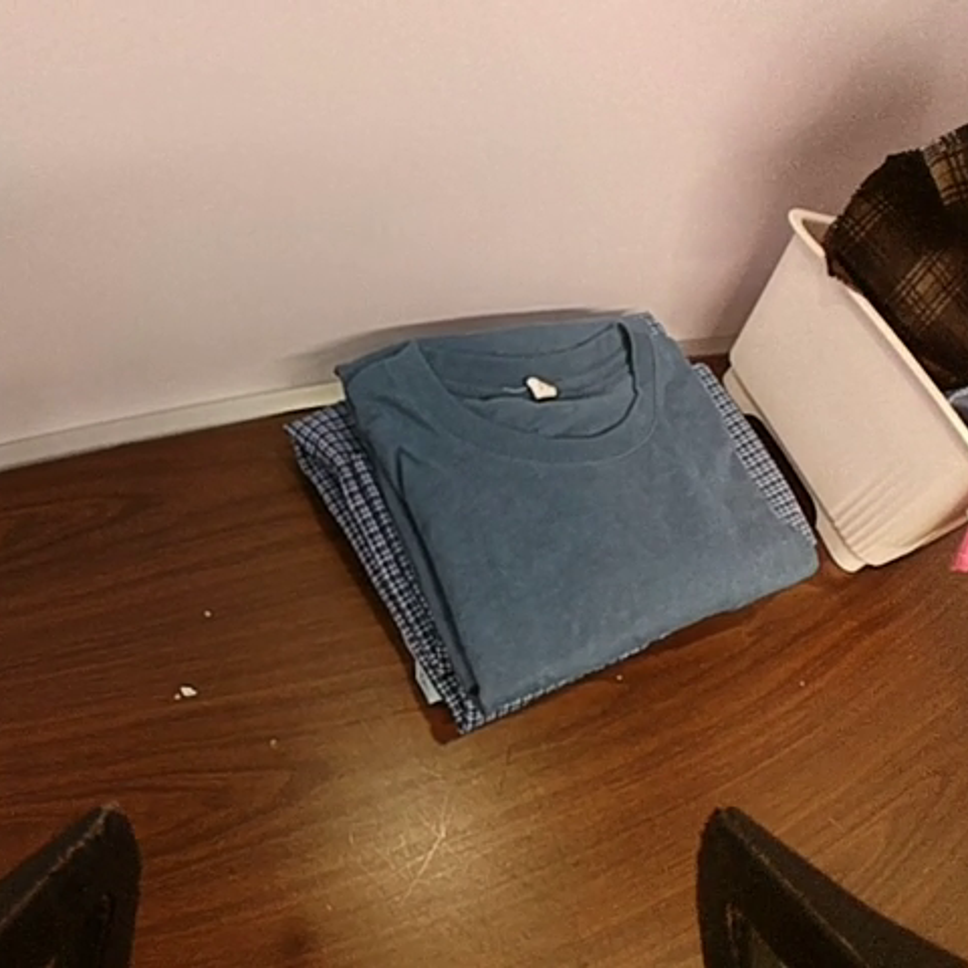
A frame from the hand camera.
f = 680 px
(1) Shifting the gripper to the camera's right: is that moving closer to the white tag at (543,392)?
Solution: Yes
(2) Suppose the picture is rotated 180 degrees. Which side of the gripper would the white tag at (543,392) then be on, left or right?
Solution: Left
